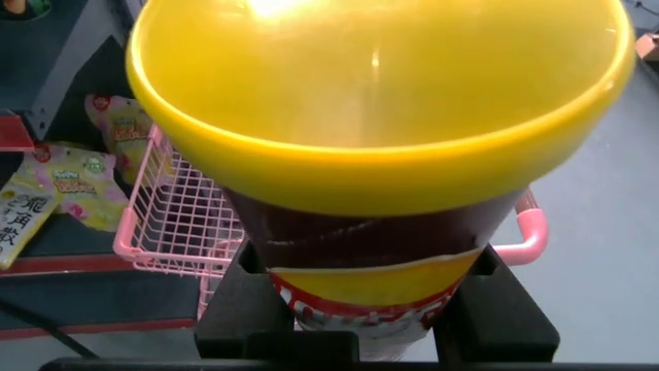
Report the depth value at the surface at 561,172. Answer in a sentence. It's about 1.71 m away.
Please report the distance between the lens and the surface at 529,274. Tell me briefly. Depth: 1.43 m.
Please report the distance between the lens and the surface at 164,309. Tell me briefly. About 1.02 m.
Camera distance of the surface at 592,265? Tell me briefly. 1.48 m from the camera.
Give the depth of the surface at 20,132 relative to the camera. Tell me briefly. Roughly 0.38 m.
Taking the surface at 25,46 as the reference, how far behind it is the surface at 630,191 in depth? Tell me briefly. Roughly 1.27 m farther from the camera.
